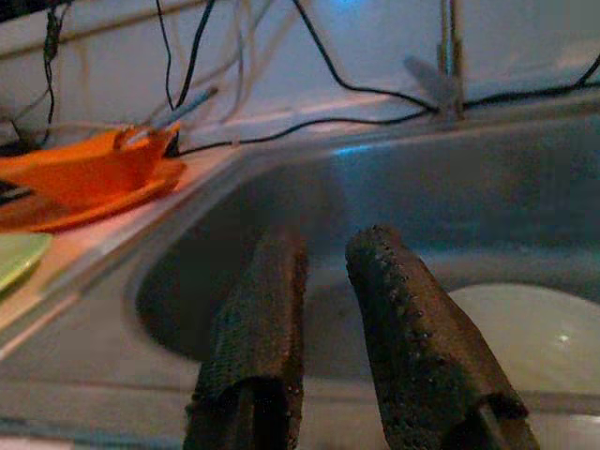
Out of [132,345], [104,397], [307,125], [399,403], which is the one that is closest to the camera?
[399,403]

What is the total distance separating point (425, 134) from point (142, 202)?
322 millimetres

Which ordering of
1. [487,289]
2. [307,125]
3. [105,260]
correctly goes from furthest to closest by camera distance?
1. [307,125]
2. [487,289]
3. [105,260]

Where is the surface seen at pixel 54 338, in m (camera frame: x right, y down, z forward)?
(-0.120, 0.059, 0.184)

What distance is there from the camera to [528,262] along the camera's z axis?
43.2 centimetres

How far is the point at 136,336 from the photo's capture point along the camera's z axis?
0.587 ft

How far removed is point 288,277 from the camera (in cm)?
7.4

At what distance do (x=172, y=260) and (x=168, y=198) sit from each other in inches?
4.92

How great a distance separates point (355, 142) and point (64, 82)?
0.488m

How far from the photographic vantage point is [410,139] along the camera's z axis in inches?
17.09

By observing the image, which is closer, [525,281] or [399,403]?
[399,403]

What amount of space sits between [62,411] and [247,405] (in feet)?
0.403

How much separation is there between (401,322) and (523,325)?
12.95 inches

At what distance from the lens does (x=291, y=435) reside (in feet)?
0.203

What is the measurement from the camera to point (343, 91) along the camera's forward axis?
0.511 metres

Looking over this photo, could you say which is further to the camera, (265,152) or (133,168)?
(265,152)

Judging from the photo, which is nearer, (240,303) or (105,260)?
(240,303)

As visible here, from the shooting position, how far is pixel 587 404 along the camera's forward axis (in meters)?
0.098

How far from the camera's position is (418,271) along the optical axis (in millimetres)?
75

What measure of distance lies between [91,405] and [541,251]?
0.463 meters

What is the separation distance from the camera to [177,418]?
125mm

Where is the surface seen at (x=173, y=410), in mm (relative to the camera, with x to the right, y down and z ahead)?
(-43, 66, 128)

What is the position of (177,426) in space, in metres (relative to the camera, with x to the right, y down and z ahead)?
(-0.039, 0.068, 0.122)
